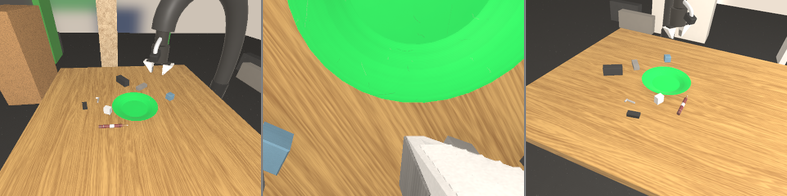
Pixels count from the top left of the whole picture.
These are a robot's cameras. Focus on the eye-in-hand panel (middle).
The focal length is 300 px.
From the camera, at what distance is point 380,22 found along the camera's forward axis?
242mm

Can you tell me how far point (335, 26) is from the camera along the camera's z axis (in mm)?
228

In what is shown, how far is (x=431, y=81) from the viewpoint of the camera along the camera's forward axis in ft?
0.844

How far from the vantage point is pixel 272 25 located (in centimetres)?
23.0

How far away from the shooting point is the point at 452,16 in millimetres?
251

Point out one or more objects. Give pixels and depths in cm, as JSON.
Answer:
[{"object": "cube", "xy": [274, 147], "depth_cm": 24.2}]
